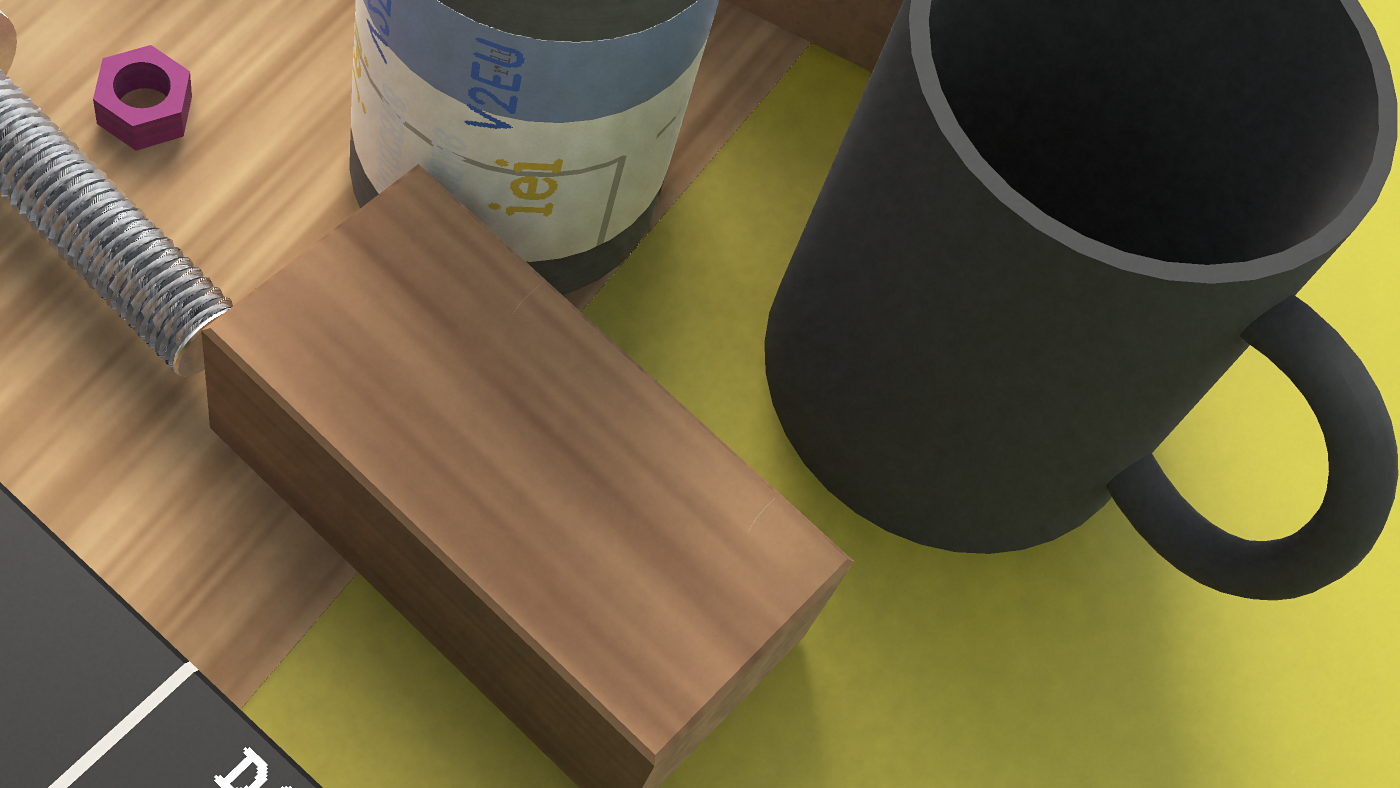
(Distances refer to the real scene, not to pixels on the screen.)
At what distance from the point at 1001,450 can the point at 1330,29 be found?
0.084m

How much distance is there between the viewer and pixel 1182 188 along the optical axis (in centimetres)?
36.0

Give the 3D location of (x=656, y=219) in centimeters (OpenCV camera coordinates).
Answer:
(-0.8, -3.4, 38.8)

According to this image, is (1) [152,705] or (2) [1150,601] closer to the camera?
(1) [152,705]

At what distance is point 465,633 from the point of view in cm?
32.4

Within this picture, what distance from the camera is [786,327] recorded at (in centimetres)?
36.1

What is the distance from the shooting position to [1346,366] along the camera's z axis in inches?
11.53

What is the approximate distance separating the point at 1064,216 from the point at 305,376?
0.510ft

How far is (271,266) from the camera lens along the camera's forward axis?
36.8 cm

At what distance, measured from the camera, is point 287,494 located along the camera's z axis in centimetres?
34.4

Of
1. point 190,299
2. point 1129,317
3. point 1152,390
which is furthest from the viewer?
point 190,299

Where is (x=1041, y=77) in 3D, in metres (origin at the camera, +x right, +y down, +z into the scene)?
(0.061, -0.057, 0.358)

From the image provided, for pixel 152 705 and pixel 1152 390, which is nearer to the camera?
pixel 152 705

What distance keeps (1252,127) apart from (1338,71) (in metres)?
0.026

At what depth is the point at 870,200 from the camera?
1.020ft

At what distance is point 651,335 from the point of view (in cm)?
37.7

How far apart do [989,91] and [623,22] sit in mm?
88
